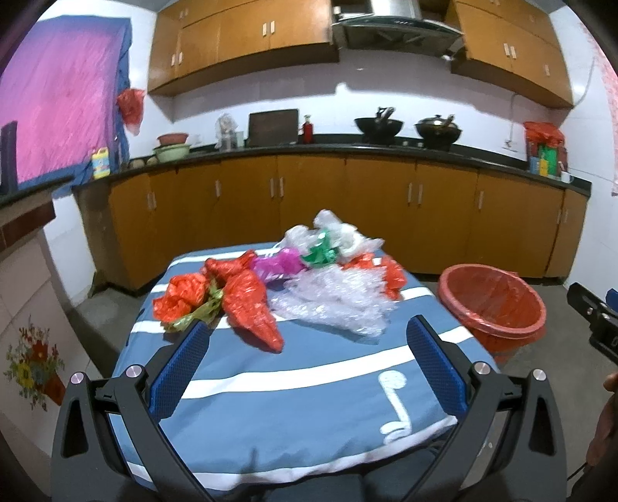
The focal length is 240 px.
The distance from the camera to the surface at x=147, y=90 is 1.4 metres.
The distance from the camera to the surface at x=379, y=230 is 1.3 metres.
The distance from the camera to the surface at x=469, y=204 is 1.1 metres.
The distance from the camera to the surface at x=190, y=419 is 0.2 metres.
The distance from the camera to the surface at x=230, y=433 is 0.2 metres.
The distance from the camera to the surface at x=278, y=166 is 1.3 metres.
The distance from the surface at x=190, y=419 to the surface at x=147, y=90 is 2.4 metres.
